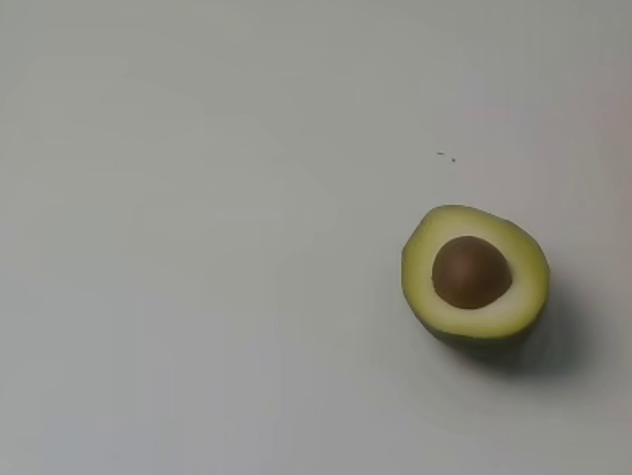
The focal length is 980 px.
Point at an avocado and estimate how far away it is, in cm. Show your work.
Pixel: (476, 272)
Endpoints: (405, 245), (540, 312)
Size in the image = √((540 - 405)² + (312 - 245)²) = 151 px
Actual size ≈ 6.4 cm
Distance from the camera = focal length × actual size / size in the image = 980 × 6.4 / 151 = 41.5 cm
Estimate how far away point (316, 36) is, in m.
0.59
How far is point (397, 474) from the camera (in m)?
0.41
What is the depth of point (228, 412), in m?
0.42
